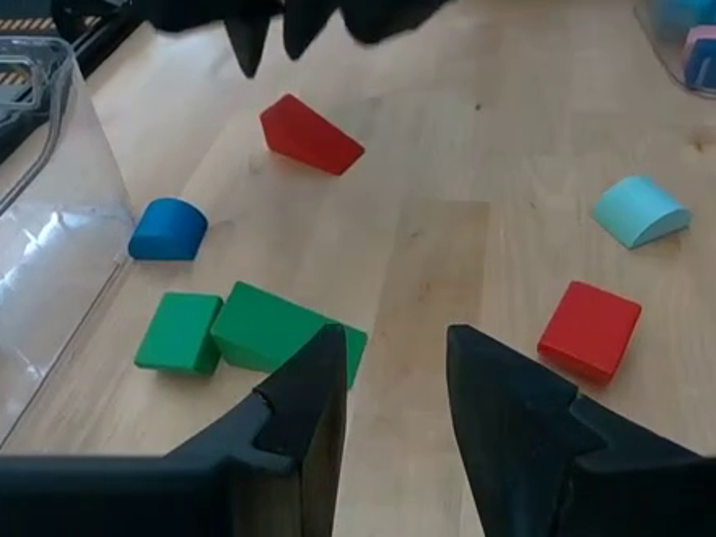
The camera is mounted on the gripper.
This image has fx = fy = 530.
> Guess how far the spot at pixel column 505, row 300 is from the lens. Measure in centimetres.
25.1 centimetres.
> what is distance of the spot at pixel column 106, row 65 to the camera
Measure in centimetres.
45.8 centimetres.
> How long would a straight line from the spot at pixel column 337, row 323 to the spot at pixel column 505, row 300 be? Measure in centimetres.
8.0 centimetres.
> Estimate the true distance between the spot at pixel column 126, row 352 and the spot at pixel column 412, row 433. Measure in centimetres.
14.3 centimetres.
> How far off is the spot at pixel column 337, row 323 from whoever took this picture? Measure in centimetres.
24.7 centimetres.
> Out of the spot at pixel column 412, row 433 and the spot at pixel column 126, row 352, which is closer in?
The spot at pixel column 412, row 433.
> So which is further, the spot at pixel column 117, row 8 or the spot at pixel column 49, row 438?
The spot at pixel column 117, row 8.
